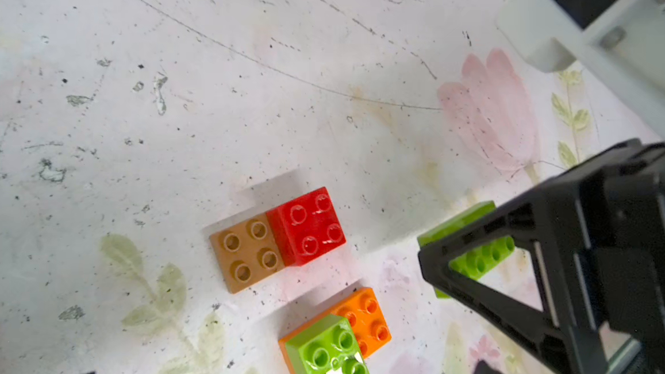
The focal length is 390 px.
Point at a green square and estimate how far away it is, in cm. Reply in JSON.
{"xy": [321, 352], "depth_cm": 19.5}
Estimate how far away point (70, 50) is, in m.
0.206
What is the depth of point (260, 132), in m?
0.238
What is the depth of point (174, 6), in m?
0.233
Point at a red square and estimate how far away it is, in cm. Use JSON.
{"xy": [306, 225], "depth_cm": 20.7}
